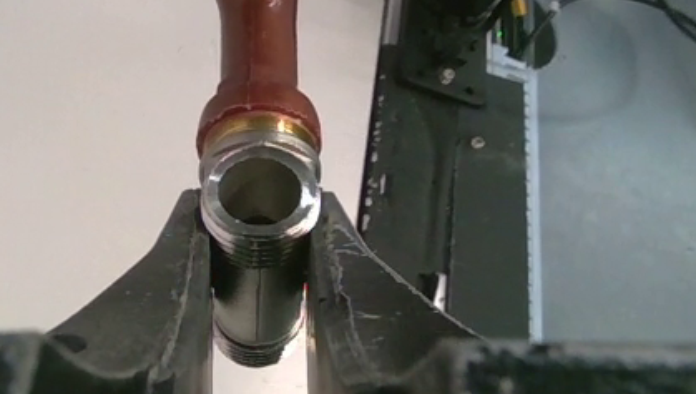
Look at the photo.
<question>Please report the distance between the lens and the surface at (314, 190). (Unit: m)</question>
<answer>0.129 m.</answer>
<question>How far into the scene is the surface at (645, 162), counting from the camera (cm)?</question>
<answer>58.7 cm.</answer>
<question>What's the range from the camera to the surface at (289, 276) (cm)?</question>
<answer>12.7 cm.</answer>
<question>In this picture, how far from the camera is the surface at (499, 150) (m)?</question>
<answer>0.527 m.</answer>
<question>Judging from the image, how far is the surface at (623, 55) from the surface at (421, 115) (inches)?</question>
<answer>9.0 in.</answer>
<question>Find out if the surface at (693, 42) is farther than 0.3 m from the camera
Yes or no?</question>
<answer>Yes.</answer>
